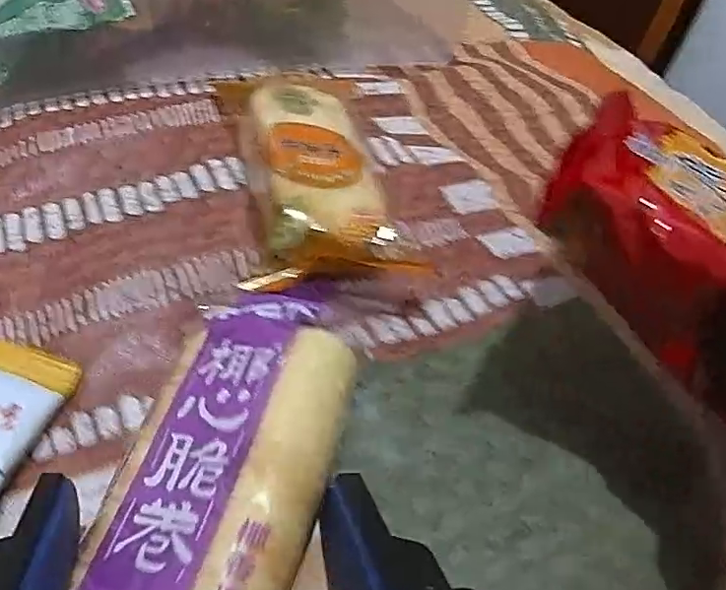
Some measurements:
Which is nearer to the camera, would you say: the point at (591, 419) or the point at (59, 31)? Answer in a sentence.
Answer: The point at (591, 419) is closer to the camera.
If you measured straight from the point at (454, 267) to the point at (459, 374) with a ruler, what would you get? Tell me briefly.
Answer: Looks like 4.0 centimetres.
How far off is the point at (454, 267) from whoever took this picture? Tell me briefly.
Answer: Around 19.1 centimetres.
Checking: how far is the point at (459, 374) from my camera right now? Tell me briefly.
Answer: Roughly 16.4 centimetres from the viewpoint.
